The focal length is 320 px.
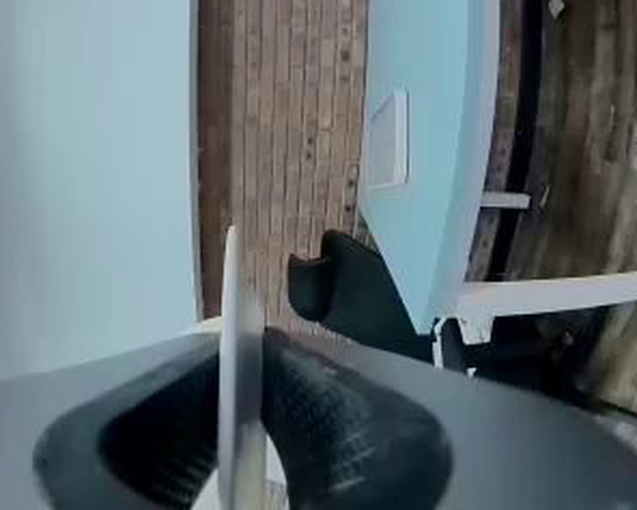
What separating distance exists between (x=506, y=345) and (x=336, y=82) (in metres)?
1.025

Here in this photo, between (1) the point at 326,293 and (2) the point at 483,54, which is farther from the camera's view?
(1) the point at 326,293

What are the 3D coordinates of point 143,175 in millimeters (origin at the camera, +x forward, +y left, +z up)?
(1144, 697, 296)

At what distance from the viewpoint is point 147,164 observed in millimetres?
1124

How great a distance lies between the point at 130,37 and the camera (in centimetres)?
89.0

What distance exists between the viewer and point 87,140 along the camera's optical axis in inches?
41.81

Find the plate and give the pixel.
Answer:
[231, 392]

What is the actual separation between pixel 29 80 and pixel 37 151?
0.330 meters

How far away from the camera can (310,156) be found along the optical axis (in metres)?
1.271

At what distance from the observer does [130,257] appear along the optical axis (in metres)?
1.312

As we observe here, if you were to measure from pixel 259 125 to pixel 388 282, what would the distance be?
2.507ft

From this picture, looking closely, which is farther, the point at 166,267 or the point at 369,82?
the point at 166,267

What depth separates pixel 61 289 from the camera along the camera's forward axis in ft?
4.574

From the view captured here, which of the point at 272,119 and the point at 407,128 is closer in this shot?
the point at 407,128

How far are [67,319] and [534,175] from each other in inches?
93.16

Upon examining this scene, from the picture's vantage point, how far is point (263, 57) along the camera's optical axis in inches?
42.48

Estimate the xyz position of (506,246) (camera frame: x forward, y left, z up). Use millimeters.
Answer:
(1465, -867, 8)

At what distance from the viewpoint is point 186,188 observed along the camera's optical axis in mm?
1176
